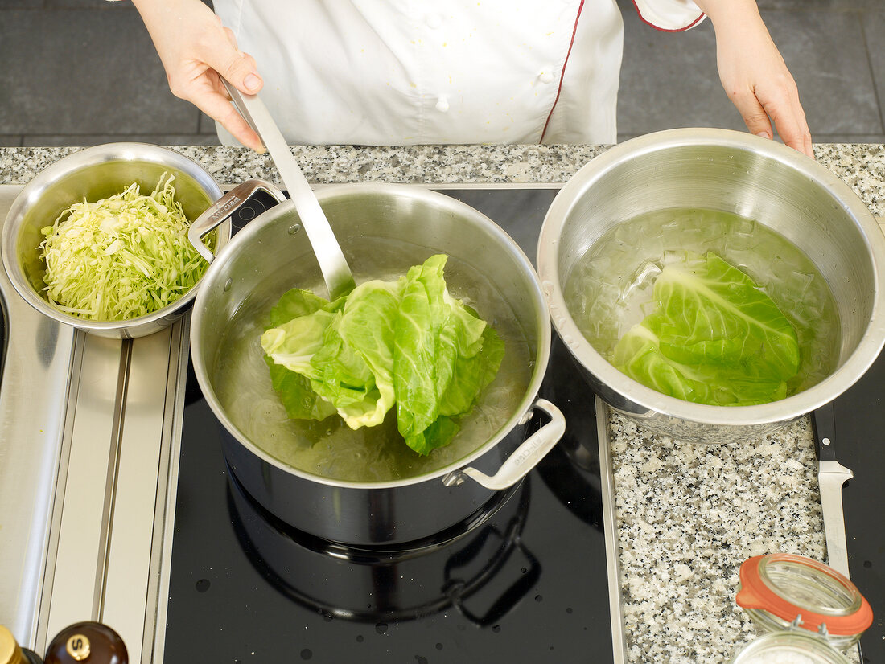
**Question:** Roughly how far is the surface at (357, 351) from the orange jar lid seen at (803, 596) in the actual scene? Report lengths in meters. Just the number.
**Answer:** 0.375

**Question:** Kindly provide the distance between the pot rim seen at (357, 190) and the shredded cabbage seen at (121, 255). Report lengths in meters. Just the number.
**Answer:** 0.228

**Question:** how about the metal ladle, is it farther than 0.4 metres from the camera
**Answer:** Yes

